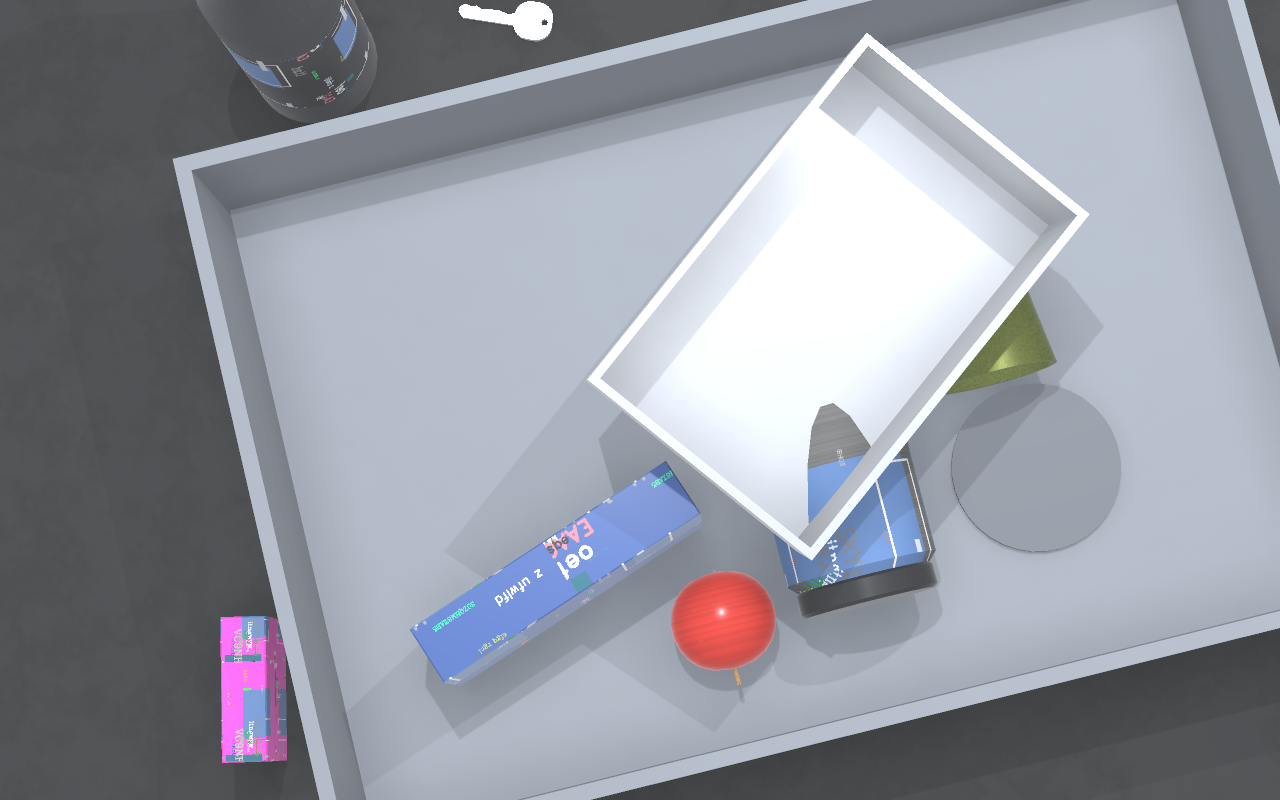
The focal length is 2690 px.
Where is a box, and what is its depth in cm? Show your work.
Location: (558, 576)
Opposite edges: (430, 660), (686, 492)
Size in the image = √((686 − 430)² + (660 − 492)²) = 306 px
True size ≈ 16.9 cm
Depth = focal length × true size / size in the image = 2690 × 16.9 / 306 = 148.6 cm
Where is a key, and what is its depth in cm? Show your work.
Location: (520, 19)
Opposite edges: (477, 21), (552, 21)
Size in the image = 552 − 477 = 75 px
True size ≈ 4.5 cm
Depth = focal length × true size / size in the image = 2690 × 4.5 / 75 = 161.4 cm
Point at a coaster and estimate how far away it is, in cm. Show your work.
Location: (1036, 467)
Opposite edges: (951, 468), (1120, 468)
Size in the image = 1120 − 951 = 169 px
True size ≈ 9.9 cm
Depth = focal length × true size / size in the image = 2690 × 9.9 / 169 = 157.6 cm
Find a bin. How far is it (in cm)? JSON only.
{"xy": [837, 292], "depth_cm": 150.5}
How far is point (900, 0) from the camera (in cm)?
151.8
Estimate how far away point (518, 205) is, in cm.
161.3
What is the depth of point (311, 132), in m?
1.50
